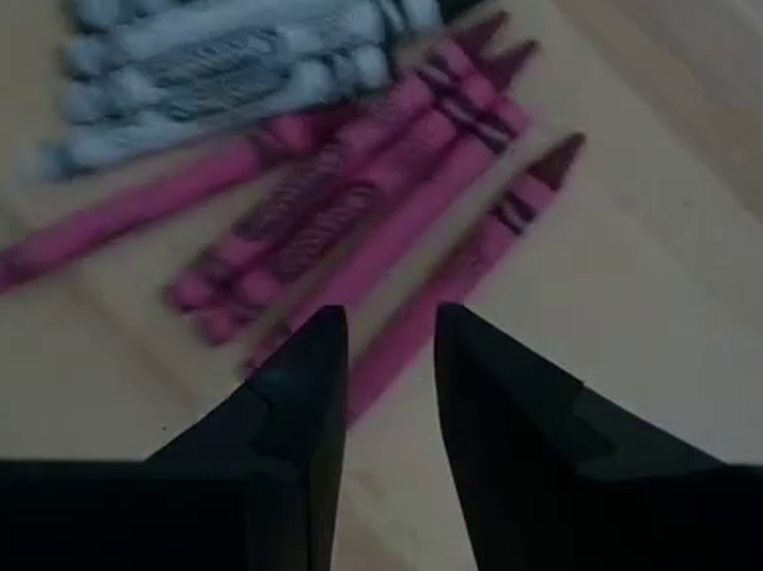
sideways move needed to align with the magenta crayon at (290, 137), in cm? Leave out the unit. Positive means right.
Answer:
-1.9
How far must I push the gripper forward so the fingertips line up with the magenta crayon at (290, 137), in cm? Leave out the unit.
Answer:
3.3
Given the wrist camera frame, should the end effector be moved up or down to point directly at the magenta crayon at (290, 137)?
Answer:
up
